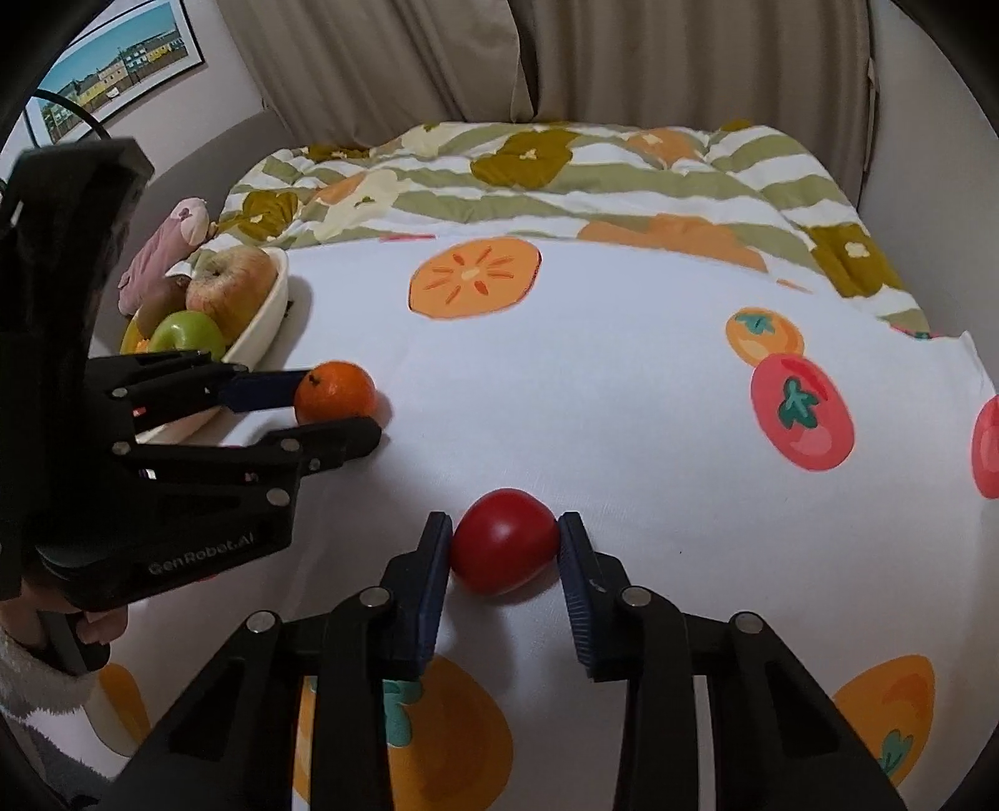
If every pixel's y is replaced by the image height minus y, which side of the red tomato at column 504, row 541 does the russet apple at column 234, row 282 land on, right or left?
left
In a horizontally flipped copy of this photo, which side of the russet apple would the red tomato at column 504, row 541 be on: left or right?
left
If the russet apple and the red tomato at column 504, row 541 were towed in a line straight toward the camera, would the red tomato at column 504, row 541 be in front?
yes
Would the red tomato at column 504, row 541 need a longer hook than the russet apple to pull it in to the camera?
no
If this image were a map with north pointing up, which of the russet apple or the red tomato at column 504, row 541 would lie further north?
the russet apple
